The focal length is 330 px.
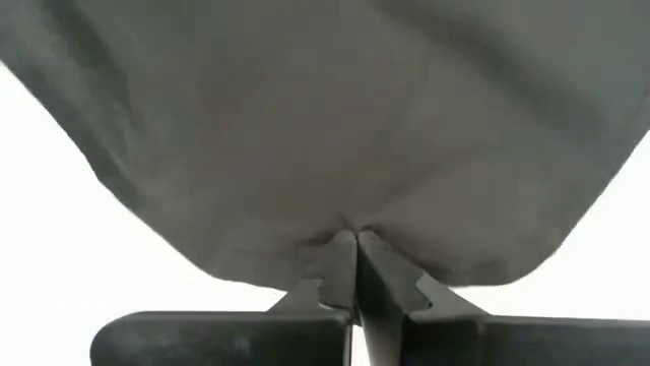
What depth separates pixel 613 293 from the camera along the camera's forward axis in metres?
0.178

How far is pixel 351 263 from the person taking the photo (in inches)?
3.10

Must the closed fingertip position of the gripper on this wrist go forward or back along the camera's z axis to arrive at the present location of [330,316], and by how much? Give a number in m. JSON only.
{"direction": "back", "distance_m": 0.074}

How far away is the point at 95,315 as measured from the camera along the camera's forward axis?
20.4 cm

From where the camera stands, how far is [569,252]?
0.182 m

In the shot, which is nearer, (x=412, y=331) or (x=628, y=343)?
(x=628, y=343)

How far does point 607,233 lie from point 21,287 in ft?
1.174

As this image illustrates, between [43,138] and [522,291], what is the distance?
322mm

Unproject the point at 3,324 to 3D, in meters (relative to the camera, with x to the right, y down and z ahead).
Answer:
(-0.206, 0.090, 0.208)

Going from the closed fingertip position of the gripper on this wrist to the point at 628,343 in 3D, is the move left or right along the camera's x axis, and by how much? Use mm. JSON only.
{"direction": "right", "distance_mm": 22}

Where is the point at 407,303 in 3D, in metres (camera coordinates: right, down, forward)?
(0.015, 0.022, 0.061)

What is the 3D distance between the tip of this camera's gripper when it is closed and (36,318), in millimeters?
228

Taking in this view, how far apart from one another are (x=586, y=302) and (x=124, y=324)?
0.225m

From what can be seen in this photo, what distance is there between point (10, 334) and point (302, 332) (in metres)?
0.274

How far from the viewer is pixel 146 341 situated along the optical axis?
0.035 metres

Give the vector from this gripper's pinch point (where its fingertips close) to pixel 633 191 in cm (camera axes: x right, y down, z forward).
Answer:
(16.2, -1.4, 7.3)

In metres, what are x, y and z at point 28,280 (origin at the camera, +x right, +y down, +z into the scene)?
(-0.193, 0.062, 0.211)

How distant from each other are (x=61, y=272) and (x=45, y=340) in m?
0.041

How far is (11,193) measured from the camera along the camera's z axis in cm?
22.2

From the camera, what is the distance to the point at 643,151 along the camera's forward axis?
18.4 cm

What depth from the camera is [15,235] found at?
21.7cm

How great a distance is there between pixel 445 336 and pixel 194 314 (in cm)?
3.3

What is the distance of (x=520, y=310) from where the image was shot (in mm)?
180

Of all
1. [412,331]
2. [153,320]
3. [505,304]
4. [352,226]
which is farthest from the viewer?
[505,304]

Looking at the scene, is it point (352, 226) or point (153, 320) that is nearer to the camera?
point (153, 320)

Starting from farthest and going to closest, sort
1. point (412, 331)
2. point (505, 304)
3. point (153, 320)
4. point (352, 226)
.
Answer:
point (505, 304) → point (352, 226) → point (412, 331) → point (153, 320)

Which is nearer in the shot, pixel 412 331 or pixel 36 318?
pixel 412 331
